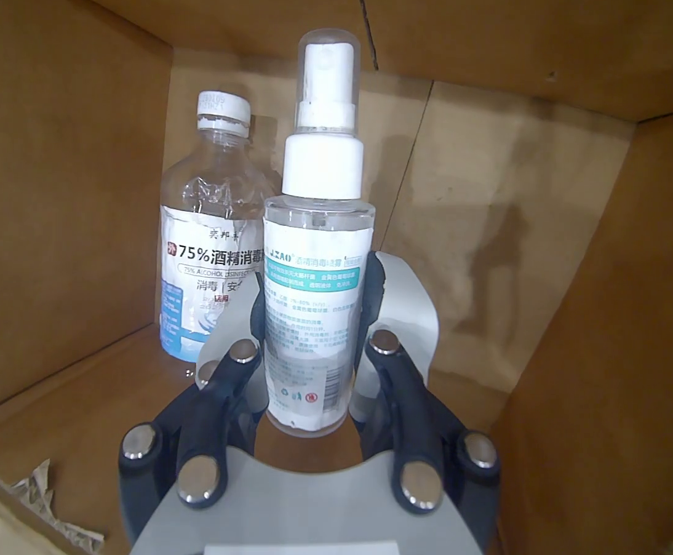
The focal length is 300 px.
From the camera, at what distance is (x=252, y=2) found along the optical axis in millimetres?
119

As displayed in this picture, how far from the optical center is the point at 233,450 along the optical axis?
0.06m

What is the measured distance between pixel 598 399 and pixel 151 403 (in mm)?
236

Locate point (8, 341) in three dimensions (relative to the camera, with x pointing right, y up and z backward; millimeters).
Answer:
(-182, -36, -141)

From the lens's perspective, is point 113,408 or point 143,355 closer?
point 113,408

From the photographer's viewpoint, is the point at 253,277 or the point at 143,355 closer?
the point at 253,277

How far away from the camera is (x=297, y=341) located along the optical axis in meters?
0.10

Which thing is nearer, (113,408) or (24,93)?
(24,93)

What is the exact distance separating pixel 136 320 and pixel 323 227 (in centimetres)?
22.5

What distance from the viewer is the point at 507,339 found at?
0.18 metres

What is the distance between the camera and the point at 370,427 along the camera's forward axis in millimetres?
79

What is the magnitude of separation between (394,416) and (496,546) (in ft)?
0.49

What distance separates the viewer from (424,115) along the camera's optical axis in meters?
0.17

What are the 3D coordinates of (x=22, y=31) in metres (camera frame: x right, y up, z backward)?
(-0.141, 0.112, -0.109)

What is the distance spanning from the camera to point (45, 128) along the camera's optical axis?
13.3cm

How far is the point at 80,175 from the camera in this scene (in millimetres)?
158

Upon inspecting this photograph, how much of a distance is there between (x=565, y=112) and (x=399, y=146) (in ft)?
0.28

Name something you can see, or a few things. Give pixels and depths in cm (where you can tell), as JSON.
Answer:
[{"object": "spray", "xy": [312, 287], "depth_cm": 9.0}, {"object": "clear bottle", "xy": [206, 242]}]
